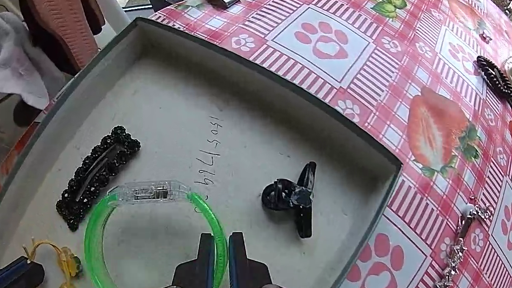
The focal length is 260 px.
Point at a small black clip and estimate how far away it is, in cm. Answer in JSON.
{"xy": [283, 193], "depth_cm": 13.7}
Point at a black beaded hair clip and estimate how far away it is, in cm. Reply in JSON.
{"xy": [107, 157], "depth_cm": 16.9}
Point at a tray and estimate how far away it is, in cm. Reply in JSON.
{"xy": [158, 81], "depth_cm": 18.9}
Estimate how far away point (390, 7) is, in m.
0.19
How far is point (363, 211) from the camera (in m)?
0.14
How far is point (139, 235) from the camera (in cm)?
16.0
